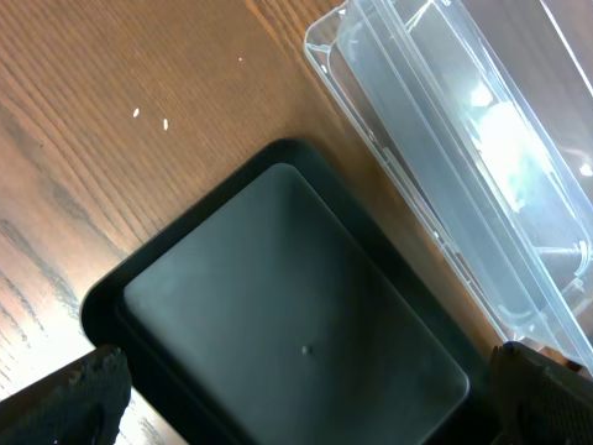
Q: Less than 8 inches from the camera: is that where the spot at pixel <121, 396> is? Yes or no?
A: Yes
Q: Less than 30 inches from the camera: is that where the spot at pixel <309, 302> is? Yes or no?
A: Yes
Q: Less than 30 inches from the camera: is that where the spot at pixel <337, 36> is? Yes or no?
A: Yes
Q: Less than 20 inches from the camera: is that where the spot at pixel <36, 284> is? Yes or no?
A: Yes
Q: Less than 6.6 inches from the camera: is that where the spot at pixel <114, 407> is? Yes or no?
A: Yes
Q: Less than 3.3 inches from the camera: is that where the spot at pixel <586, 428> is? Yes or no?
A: Yes
